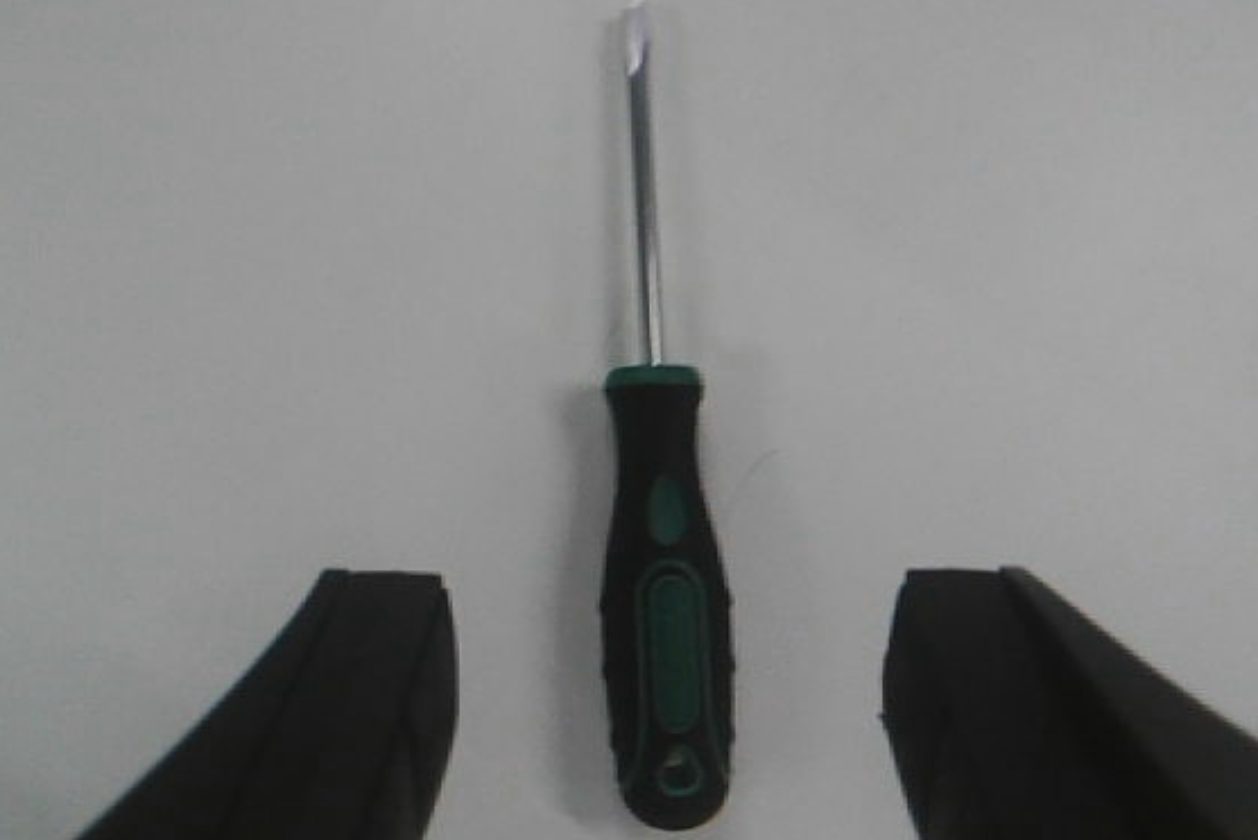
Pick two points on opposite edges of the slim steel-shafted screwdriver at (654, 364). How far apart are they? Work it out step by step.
Real size ≈ 21.3 cm
Edges: (639, 3), (675, 828)
Size in the image = sqrt((675 - 639)^2 + (828 - 3)^2) = 826 px
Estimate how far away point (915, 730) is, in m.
0.104
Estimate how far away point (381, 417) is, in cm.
29.1
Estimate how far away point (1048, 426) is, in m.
0.308
